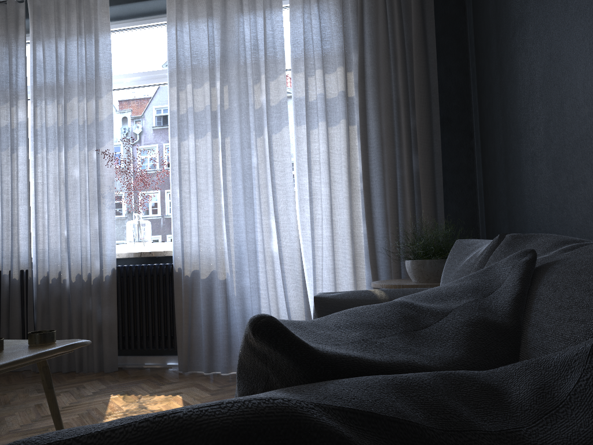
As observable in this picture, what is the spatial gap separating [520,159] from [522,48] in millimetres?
445

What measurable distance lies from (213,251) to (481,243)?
2.15 m

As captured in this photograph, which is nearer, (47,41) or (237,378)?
(237,378)

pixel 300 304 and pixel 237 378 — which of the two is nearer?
pixel 237 378

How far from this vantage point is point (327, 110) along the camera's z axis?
334 cm

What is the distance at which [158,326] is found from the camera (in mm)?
3613

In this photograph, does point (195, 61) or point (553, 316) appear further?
point (195, 61)

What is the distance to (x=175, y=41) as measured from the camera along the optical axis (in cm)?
357

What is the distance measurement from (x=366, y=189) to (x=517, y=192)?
1.13m

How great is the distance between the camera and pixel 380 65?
331 cm

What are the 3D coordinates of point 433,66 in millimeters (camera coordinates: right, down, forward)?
(872, -1046, 3269)

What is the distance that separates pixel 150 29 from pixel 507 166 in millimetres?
3010

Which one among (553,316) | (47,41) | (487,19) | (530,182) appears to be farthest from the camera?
(47,41)

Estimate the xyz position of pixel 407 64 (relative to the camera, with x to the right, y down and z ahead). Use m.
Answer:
(0.72, -1.07, 3.31)

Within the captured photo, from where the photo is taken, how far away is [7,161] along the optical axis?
12.7 feet

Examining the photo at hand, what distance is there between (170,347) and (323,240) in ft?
4.27

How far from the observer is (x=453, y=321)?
611mm

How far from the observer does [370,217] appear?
3250mm

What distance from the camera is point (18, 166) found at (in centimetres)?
385

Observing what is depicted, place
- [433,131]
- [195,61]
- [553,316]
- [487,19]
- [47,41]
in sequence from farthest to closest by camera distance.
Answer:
[47,41] > [195,61] > [433,131] > [487,19] > [553,316]

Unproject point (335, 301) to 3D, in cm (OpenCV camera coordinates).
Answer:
(16, 30, 215)

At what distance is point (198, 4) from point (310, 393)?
12.2ft

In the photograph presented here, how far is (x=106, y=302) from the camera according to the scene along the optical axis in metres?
3.60
